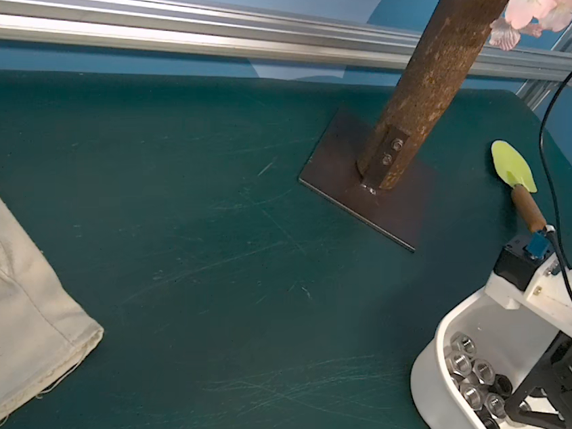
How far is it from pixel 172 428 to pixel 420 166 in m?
0.367

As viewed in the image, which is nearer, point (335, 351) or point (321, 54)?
point (335, 351)

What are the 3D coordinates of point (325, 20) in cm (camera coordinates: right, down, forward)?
(4.5, -18.4, 48.9)

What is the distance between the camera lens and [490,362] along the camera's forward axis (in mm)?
396

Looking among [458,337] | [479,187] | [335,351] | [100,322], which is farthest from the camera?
[479,187]

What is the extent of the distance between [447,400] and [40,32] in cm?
38.9

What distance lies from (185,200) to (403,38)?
0.314m

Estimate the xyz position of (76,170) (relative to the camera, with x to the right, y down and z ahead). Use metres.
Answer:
(-0.156, -0.029, 0.381)

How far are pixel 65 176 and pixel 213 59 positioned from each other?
0.598 feet

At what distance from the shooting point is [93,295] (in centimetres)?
32.9

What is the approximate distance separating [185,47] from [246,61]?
0.086 meters

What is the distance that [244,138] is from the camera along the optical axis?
1.499 feet

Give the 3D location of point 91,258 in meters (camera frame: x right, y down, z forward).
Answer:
(-0.134, 0.032, 0.344)

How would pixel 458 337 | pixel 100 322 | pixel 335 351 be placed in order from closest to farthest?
1. pixel 100 322
2. pixel 335 351
3. pixel 458 337

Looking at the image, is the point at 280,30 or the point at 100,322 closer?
the point at 100,322

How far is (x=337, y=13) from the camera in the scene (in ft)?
1.636

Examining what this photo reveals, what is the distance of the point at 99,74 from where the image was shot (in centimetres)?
44.4

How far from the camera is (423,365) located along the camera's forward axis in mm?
342

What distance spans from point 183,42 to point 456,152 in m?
0.341

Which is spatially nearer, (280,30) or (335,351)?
(335,351)

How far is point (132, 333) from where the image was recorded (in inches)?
12.67

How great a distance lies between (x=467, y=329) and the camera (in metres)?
0.399

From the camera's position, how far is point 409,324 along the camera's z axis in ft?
1.293
